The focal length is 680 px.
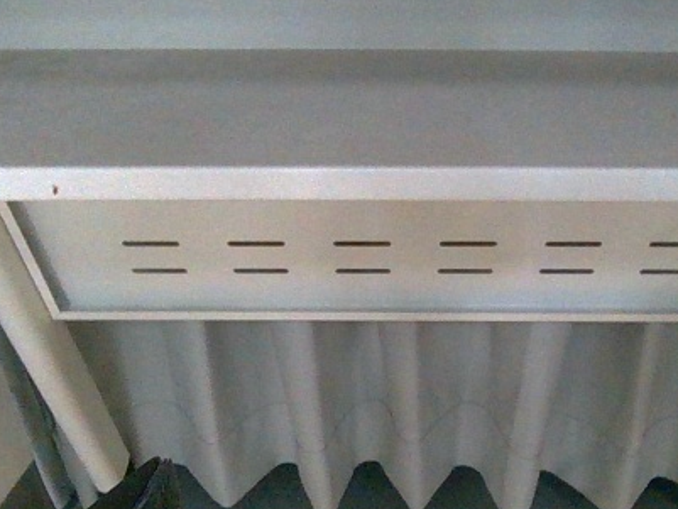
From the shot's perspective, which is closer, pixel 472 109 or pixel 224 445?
pixel 472 109

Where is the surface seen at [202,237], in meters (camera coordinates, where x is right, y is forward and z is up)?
(-0.110, 0.555, 0.013)

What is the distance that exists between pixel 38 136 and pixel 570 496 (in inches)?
27.27

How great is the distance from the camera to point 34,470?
28.09 inches

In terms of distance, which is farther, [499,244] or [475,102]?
[499,244]

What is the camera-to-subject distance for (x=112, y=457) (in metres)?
0.671

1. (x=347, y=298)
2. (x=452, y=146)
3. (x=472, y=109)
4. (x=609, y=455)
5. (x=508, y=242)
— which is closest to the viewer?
(x=452, y=146)

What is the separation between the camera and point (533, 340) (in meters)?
0.613

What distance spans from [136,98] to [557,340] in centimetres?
40.8

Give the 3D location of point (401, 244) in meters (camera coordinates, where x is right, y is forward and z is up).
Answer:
(0.051, 0.543, 0.008)

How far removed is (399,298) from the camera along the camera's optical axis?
586mm

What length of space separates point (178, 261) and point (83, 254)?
75mm

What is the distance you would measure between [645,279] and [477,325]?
0.169 m

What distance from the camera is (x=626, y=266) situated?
0.534m

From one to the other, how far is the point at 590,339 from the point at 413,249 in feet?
0.866

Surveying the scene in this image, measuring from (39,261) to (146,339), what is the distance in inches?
6.52

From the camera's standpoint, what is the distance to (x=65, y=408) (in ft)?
2.035

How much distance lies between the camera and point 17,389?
683 mm

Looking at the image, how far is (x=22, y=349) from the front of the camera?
1.905ft

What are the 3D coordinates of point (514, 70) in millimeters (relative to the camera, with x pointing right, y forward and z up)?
(126, 489, 131)

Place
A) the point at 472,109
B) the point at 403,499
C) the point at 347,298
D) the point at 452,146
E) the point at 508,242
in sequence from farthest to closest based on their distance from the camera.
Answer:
the point at 403,499, the point at 347,298, the point at 508,242, the point at 472,109, the point at 452,146

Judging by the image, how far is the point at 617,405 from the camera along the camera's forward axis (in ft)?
2.271
